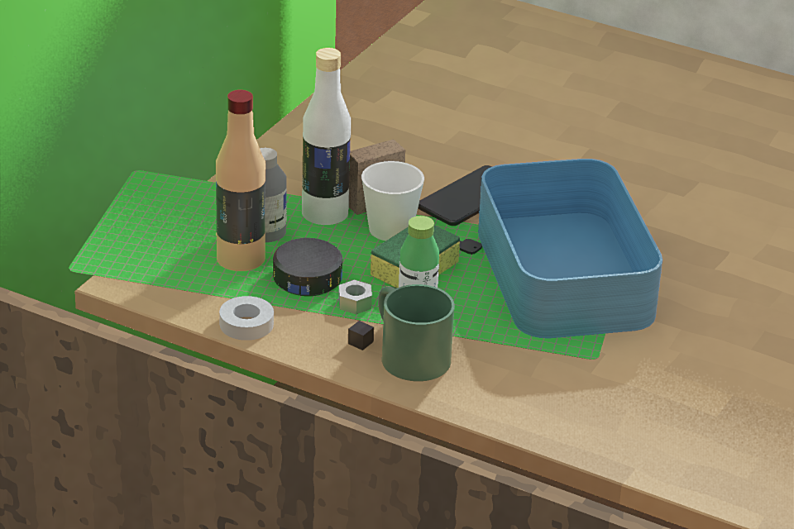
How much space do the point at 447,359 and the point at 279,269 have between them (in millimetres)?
257

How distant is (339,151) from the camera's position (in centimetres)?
281.6

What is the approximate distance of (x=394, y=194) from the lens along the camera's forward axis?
2.792 metres

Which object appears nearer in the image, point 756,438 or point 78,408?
point 78,408

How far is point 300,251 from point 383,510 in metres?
0.593

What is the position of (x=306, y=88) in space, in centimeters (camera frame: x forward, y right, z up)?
(360.5, -14.5, 28.1)

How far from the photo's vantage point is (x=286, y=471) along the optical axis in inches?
89.43

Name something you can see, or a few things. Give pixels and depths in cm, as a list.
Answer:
- bin (568, 241): 285.2 cm
- cube (361, 335): 263.7 cm

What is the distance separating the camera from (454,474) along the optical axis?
2.160 m

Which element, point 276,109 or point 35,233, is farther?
point 276,109

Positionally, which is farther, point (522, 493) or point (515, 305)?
point (515, 305)

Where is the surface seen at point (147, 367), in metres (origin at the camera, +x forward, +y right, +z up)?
(2.297, -0.254, -0.105)

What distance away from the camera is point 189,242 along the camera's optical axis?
2826mm

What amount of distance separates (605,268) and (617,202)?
9.4cm

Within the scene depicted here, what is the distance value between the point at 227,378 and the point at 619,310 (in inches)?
23.91

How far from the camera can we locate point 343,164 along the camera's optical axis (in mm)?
2832

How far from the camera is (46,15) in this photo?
287.3 cm

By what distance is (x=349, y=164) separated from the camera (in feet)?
9.351
